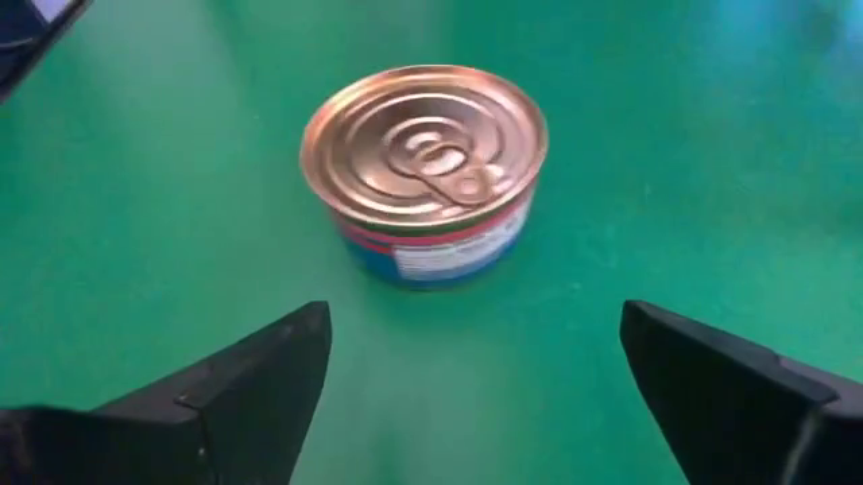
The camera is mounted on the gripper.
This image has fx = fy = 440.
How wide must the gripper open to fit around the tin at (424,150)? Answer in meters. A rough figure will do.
About 0.08 meters, judging by the image.

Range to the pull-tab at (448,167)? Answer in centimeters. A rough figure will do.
Maybe 14 centimeters.

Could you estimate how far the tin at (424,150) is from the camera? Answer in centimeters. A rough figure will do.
Maybe 15 centimeters.

